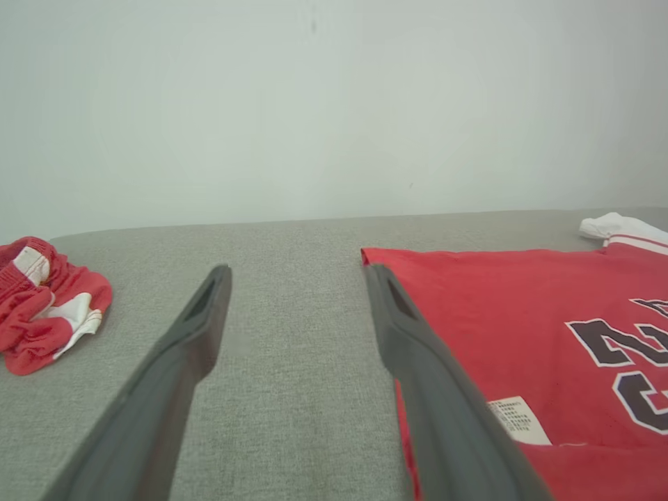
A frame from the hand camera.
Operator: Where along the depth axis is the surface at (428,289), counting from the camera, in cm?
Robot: 31.2 cm.
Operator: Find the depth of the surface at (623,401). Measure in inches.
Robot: 8.9 in.
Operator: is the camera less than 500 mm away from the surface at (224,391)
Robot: Yep.
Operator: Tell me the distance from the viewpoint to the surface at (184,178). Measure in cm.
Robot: 56.6 cm.
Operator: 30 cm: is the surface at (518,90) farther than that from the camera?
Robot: Yep.
